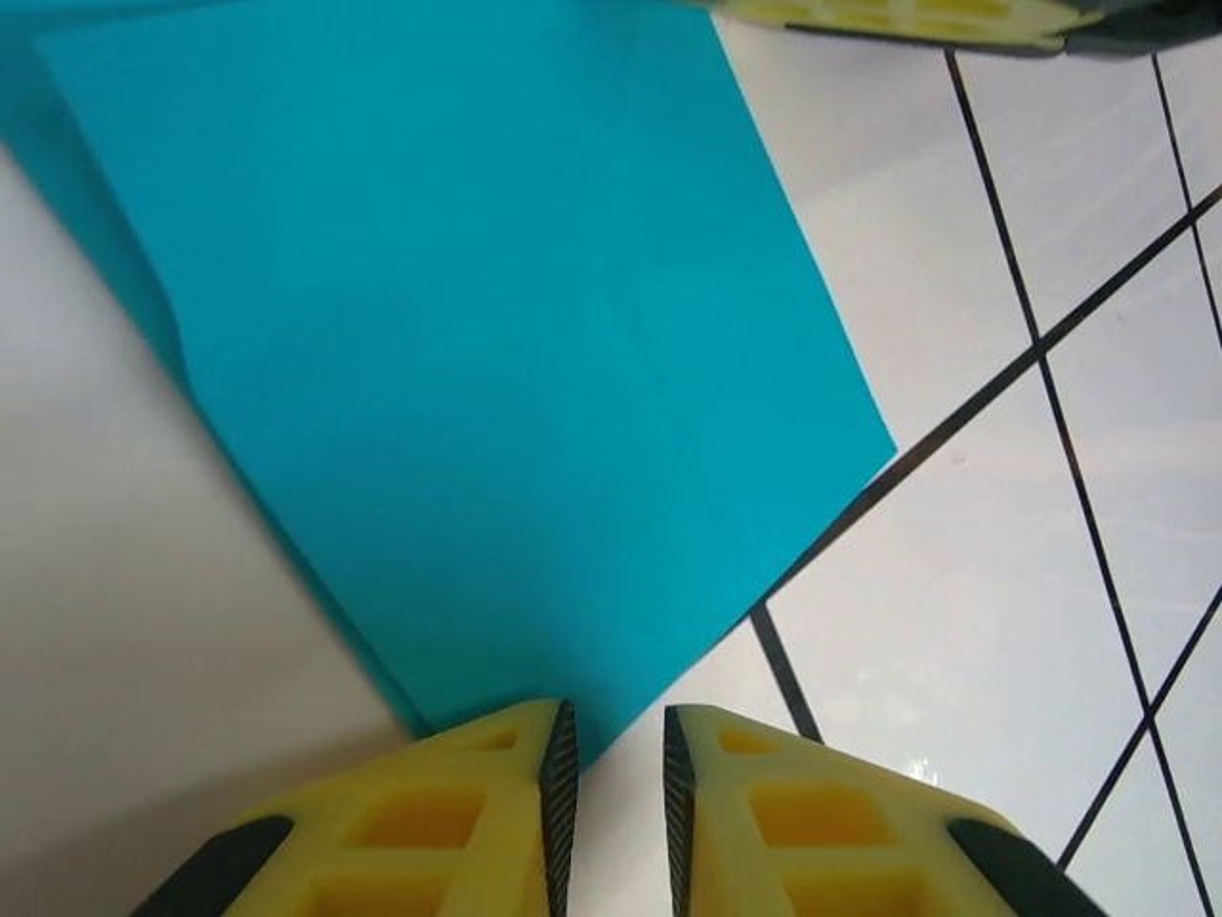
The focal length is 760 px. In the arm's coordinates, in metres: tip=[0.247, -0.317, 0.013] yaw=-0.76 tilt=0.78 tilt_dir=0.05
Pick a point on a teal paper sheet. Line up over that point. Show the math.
Teal paper sheet: at (482, 291)
Where the gripper would land: (590, 726)
Offset right in the picture ≈ -0.017 m
Offset up in the picture ≈ 0.056 m
Picture right, in the arm's axes = (cos(yaw), sin(yaw)) = (cos(-0.76), sin(-0.76)) = (0.725, -0.689)
Picture up, in the arm's axes = (-sin(yaw), cos(yaw)) = (0.689, 0.725)
Move = offset right × picture right + offset up × picture up = -0.017 × (0.725, -0.689) + 0.056 × (0.689, 0.725) = (0.026, 0.052) m
Goal = tip + move = (0.247, -0.317) + (0.026, 0.052) = (0.273, -0.265) m
Distance to move = √(0.026² + 0.052²) = 0.058 m
Lined up to begin with (within 0.02 m)? 0.058 ≥ 0.02, so no
